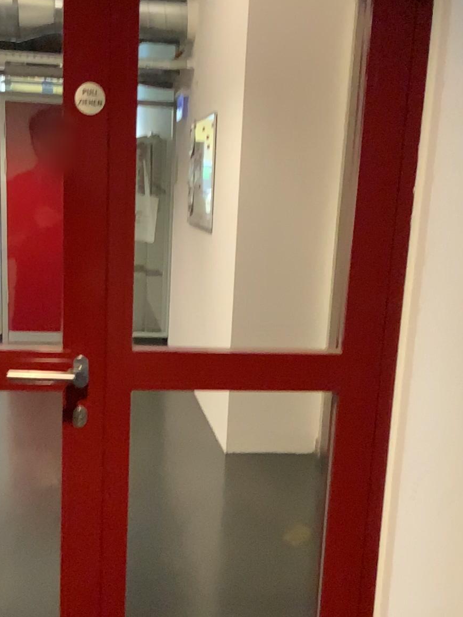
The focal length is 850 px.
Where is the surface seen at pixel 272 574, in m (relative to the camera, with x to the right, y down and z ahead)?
(0.16, 1.03, 3.21)

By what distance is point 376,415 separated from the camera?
1951 mm

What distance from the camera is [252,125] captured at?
453 centimetres

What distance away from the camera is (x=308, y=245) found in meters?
4.60

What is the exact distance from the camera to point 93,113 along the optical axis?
1.74m

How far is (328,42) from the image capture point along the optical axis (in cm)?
447

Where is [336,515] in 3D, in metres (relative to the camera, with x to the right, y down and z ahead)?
(0.25, 0.49, 1.97)

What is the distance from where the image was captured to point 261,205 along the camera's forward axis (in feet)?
15.1

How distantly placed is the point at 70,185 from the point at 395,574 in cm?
116

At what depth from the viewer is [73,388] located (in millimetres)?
1832

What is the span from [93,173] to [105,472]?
0.64m

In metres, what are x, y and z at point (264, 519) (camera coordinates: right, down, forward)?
(0.15, 0.95, 3.76)

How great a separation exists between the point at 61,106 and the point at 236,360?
669 millimetres

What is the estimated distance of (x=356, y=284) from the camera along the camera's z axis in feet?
6.33

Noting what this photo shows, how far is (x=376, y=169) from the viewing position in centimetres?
186

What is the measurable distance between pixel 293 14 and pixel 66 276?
3083 millimetres

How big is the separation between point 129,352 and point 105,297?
139mm
